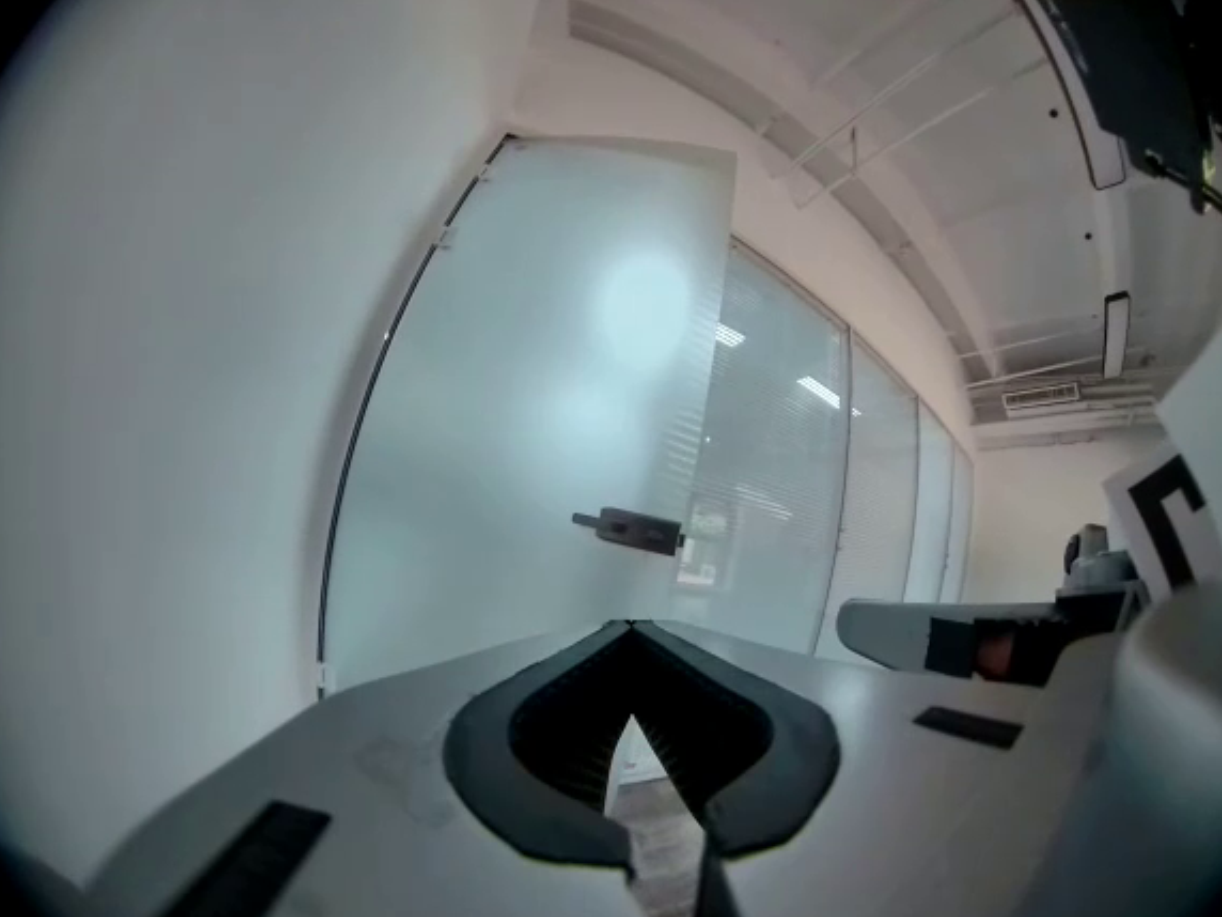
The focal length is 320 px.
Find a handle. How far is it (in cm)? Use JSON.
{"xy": [633, 533], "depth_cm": 66.2}
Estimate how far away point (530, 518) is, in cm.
70.4
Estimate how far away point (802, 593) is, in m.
1.334
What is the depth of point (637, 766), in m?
0.946
